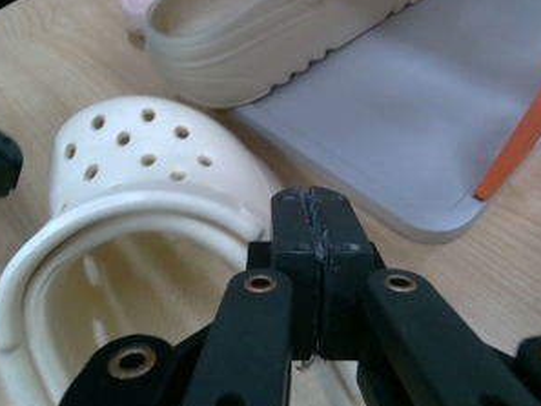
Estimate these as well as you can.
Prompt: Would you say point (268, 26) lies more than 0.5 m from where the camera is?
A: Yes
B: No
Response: B

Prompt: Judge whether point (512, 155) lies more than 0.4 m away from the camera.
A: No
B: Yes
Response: A

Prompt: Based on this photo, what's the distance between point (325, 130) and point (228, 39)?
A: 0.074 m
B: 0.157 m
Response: A

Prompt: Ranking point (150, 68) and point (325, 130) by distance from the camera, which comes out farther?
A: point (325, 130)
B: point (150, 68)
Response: B

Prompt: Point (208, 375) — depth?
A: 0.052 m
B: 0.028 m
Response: A

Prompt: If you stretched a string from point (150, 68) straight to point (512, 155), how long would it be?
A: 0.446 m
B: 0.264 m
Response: B

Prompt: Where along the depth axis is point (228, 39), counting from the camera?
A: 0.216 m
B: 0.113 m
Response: A

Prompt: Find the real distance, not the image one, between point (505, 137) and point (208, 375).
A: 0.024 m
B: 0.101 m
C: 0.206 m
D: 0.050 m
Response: C

